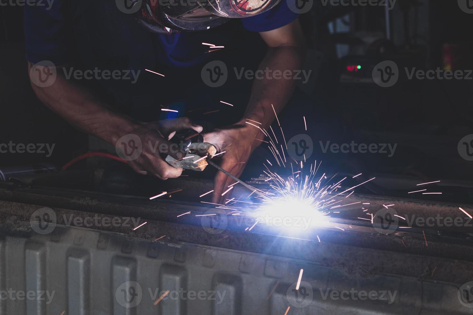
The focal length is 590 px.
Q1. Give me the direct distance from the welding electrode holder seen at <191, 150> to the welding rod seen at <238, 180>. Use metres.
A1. 0.142 m

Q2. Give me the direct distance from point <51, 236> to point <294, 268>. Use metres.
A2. 0.536 m

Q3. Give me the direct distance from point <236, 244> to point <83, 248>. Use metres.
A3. 0.348 m

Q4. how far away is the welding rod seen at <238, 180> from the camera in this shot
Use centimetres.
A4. 132.7 cm

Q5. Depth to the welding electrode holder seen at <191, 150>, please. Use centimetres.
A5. 124.9 cm

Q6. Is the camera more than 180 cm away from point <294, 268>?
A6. no

